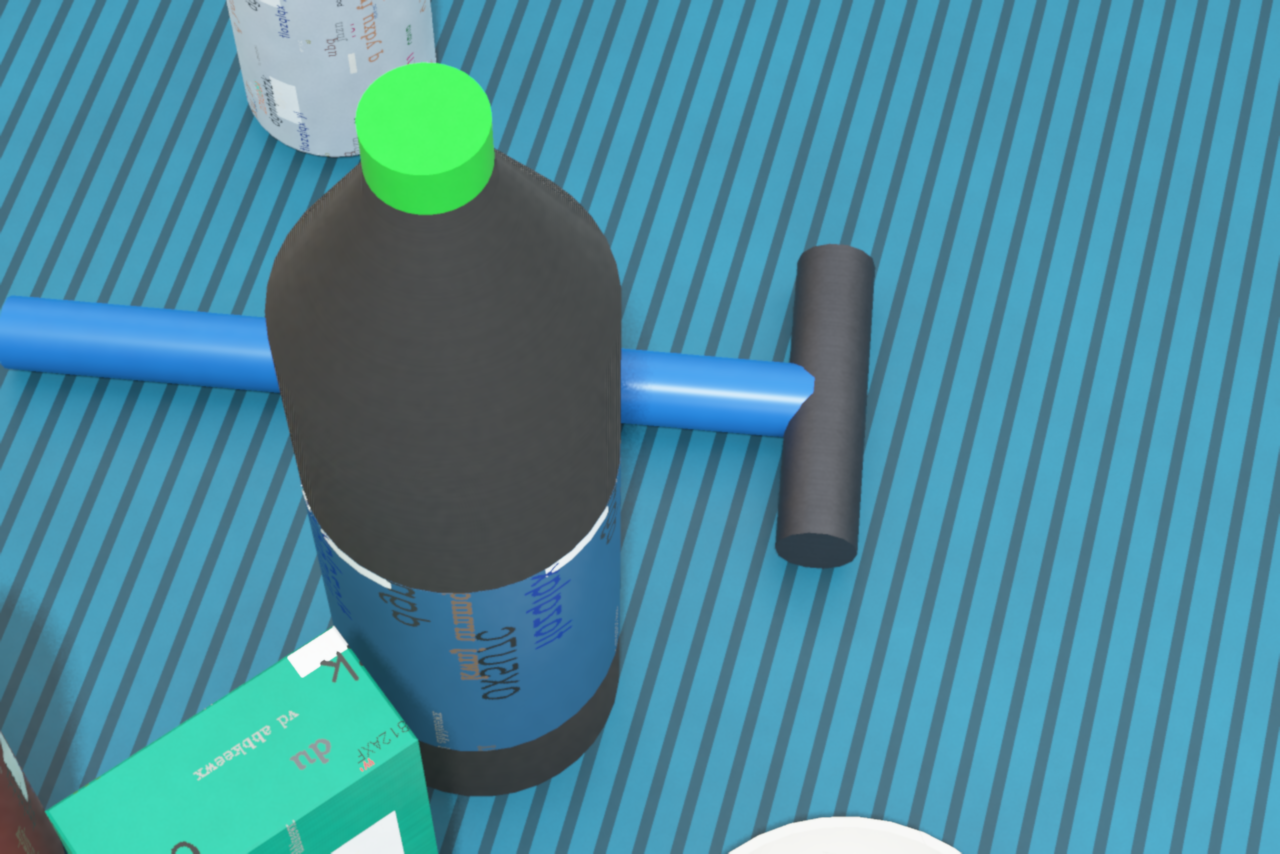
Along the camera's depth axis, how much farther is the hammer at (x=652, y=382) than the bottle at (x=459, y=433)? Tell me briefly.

by 25.1 centimetres

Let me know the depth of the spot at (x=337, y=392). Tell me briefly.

Estimated at 62.9 centimetres.

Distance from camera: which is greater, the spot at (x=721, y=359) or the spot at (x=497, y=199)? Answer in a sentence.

The farther one is the spot at (x=721, y=359).

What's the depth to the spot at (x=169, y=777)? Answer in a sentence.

The spot at (x=169, y=777) sits about 65.6 centimetres away.

